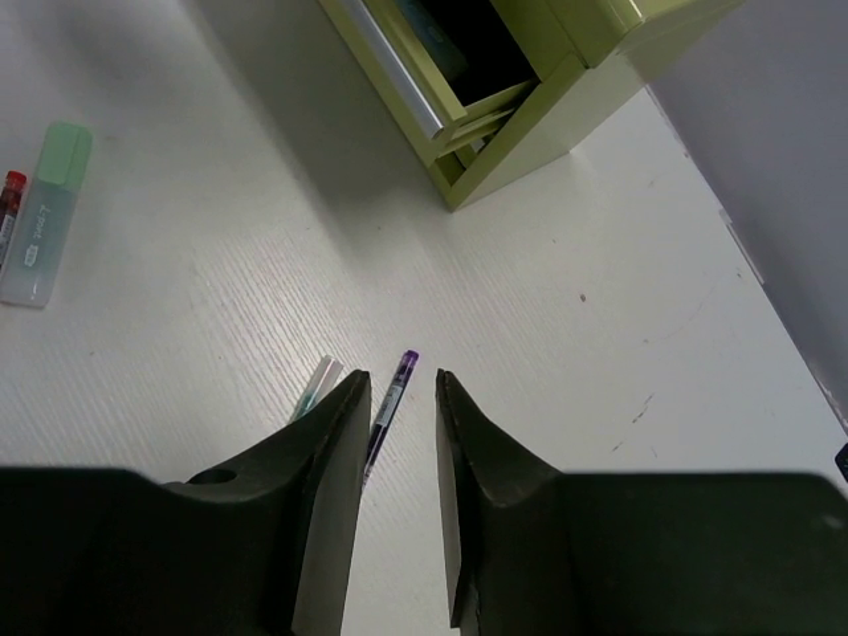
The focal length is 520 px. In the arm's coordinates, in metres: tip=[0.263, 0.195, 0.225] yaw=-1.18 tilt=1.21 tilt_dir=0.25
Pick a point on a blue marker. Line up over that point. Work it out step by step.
Blue marker: at (387, 411)
Spot straight below the gripper: (297, 439)
Offset right in the picture: about 0.059 m
Offset up in the picture: about 0.021 m
Picture right, in the arm's axes = (cos(yaw), sin(yaw)) = (cos(-1.18), sin(-1.18)) = (0.381, -0.925)
Picture up, in the arm's axes = (-sin(yaw), cos(yaw)) = (0.925, 0.381)
Move = offset right * picture right + offset up * picture up = 0.059 * (0.381, -0.925) + 0.021 * (0.925, 0.381) = (0.042, -0.047) m
Target = tip + move = (0.263, 0.195) + (0.042, -0.047) = (0.305, 0.148) m
Distance to move = sqrt(0.042^2 + (-0.047)^2) = 0.063 m
Lined up to begin with (within 0.02 m)? 0.063 >= 0.02, so no
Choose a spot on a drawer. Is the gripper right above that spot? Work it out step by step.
Drawer: at (440, 111)
Spot straight below the gripper: (297, 439)
Offset right in the picture: about 0.040 m
Offset up in the picture: about 0.158 m
Picture right, in the arm's axes = (cos(yaw), sin(yaw)) = (cos(-1.18), sin(-1.18)) = (0.381, -0.925)
Picture up, in the arm's axes = (-sin(yaw), cos(yaw)) = (0.925, 0.381)
Move = offset right * picture right + offset up * picture up = 0.040 * (0.381, -0.925) + 0.158 * (0.925, 0.381) = (0.161, 0.023) m
Target = tip + move = (0.263, 0.195) + (0.161, 0.023) = (0.424, 0.218) m
Distance to move = sqrt(0.161^2 + 0.023^2) = 0.163 m
Lined up (within 0.02 m)? 0.163 >= 0.02, so no
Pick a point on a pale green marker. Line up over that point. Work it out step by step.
Pale green marker: at (33, 259)
Spot straight below the gripper: (297, 439)
Offset right in the picture: about -0.162 m
Offset up in the picture: about 0.094 m
Picture right, in the arm's axes = (cos(yaw), sin(yaw)) = (cos(-1.18), sin(-1.18)) = (0.381, -0.925)
Picture up, in the arm's axes = (-sin(yaw), cos(yaw)) = (0.925, 0.381)
Move = offset right * picture right + offset up * picture up = -0.162 * (0.381, -0.925) + 0.094 * (0.925, 0.381) = (0.025, 0.186) m
Target = tip + move = (0.263, 0.195) + (0.025, 0.186) = (0.288, 0.381) m
Distance to move = sqrt(0.025^2 + 0.186^2) = 0.188 m
Lined up to begin with (within 0.02 m)? 0.188 >= 0.02, so no
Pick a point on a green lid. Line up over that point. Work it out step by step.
Green lid: at (66, 151)
Spot straight below the gripper: (297, 439)
Offset right in the picture: about -0.156 m
Offset up in the picture: about 0.164 m
Picture right, in the arm's axes = (cos(yaw), sin(yaw)) = (cos(-1.18), sin(-1.18)) = (0.381, -0.925)
Picture up, in the arm's axes = (-sin(yaw), cos(yaw)) = (0.925, 0.381)
Move = offset right * picture right + offset up * picture up = -0.156 * (0.381, -0.925) + 0.164 * (0.925, 0.381) = (0.092, 0.207) m
Target = tip + move = (0.263, 0.195) + (0.092, 0.207) = (0.355, 0.402) m
Distance to move = sqrt(0.092^2 + 0.207^2) = 0.227 m
Lined up to begin with (within 0.02 m)? 0.227 >= 0.02, so no
